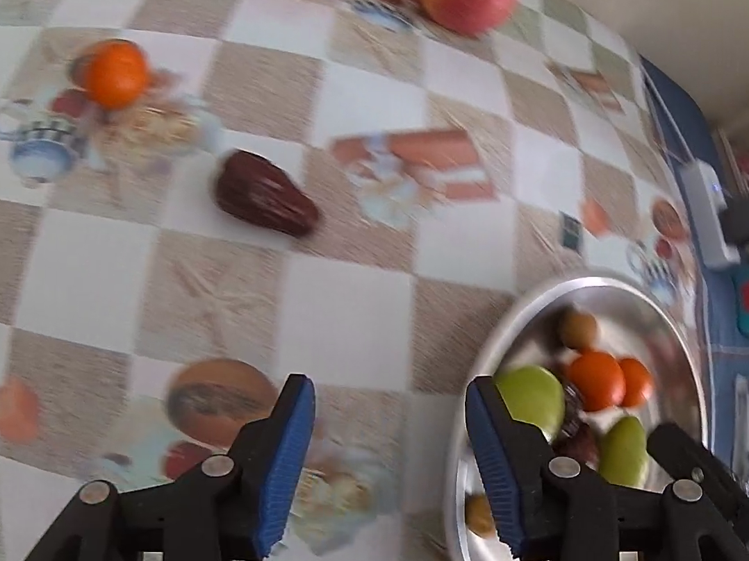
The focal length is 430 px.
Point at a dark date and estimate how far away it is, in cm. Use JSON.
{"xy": [265, 196], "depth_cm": 18.0}
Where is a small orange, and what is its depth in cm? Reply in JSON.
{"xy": [117, 73], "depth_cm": 16.6}
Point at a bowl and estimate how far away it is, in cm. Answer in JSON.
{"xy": [501, 340], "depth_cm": 19.5}
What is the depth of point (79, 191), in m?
0.172
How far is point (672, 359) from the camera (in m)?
0.260
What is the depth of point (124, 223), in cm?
17.7
